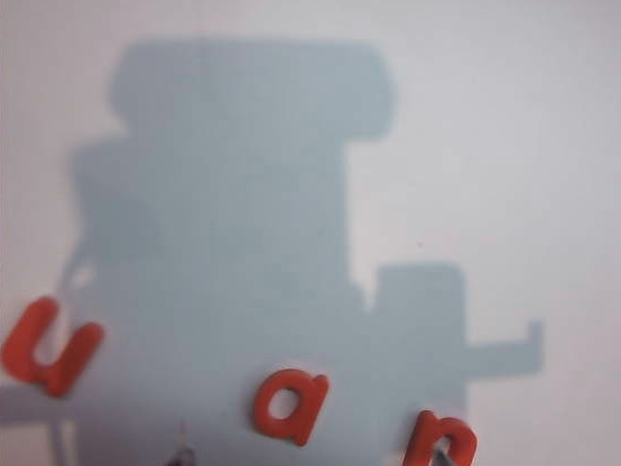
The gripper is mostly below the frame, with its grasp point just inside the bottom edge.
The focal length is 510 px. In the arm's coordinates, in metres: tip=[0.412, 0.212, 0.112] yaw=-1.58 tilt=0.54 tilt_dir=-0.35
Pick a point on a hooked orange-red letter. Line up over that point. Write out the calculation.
Hooked orange-red letter: at (312, 389)
Spot straight below the gripper: (291, 363)
Offset right in the image ≈ 0.007 m
Offset up in the image ≈ -0.008 m
Image right, in the arm's axes = (cos(yaw), sin(yaw)) = (cos(-1.58), sin(-1.58)) = (-0.009, -1.000)
Image up, in the arm's axes = (-sin(yaw), cos(yaw)) = (1.000, -0.009)
Move = offset right * image right + offset up * image up = 0.007 * (-0.009, -1.000) + (-0.008) * (1.000, -0.009) = (-0.008, -0.007) m
Goal = tip + move = (0.412, 0.212) + (-0.008, -0.007) = (0.404, 0.205) m
Length of the move = sqrt((-0.008)^2 + (-0.007)^2) = 0.011 m
Lined up to begin with (within 0.02 m)? 0.011 < 0.02, so yes
